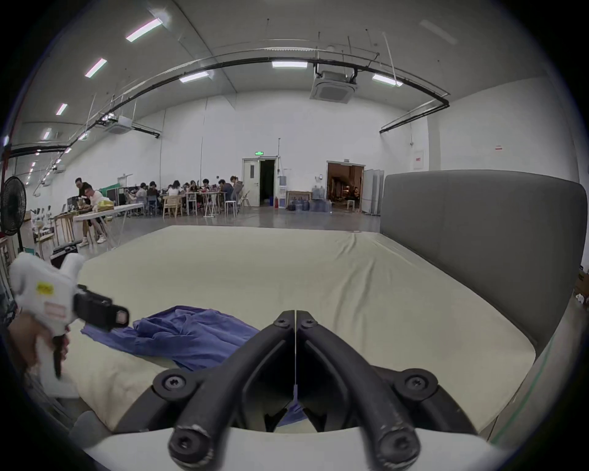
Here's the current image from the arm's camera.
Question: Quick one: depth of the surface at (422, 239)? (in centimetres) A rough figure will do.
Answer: about 84 centimetres

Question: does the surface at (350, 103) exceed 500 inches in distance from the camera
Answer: no

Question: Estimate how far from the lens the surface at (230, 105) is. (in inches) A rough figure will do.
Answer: about 231 inches

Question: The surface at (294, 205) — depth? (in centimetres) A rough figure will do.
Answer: about 661 centimetres

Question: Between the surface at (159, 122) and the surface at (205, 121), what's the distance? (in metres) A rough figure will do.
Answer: about 2.88 metres

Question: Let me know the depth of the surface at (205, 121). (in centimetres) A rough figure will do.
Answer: about 600 centimetres

